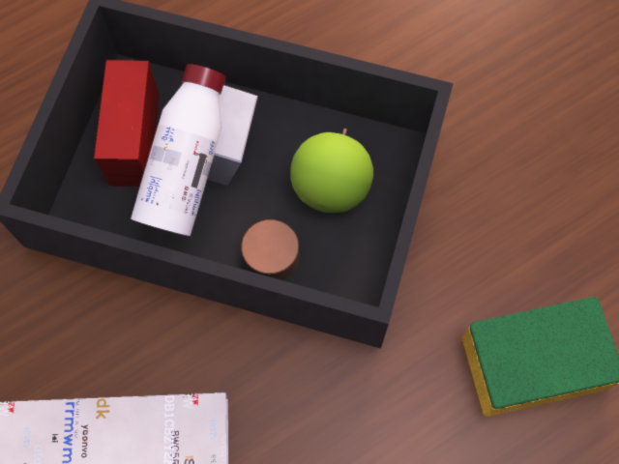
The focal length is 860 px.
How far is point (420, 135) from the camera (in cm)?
73.3
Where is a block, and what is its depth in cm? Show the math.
Position in the image: (127, 122)
Edge pixels: (119, 186), (135, 61)
Span in the image = sqrt((135 - 119)**2 + (186 - 61)**2) = 126 px
True span ~ 10.2 cm
Distance from the camera = focal length * true span / span in the image = 860 * 10.2 / 126 = 69.6 cm
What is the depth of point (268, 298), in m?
0.630
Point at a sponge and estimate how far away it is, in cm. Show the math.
Position in the image: (542, 356)
Edge pixels: (471, 371), (612, 340)
Span in the image = sqrt((612 - 471)**2 + (371 - 340)**2) = 144 px
True span ~ 10.4 cm
Distance from the camera = focal length * true span / span in the image = 860 * 10.4 / 144 = 62.1 cm
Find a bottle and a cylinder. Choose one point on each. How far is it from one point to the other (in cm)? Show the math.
Bottle: pixel (182, 153), depth ~ 61.1 cm
Cylinder: pixel (271, 249), depth ~ 67.2 cm
Gap across the image ~ 9.2 cm
Depth gap = 67.2 - 61.1 = 6.1 cm
Straight-line distance = sqrt(gap across the image**2 + depth gap**2) = sqrt(9.2**2 + 6.1**2) = 11.0 cm
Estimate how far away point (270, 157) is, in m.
0.727
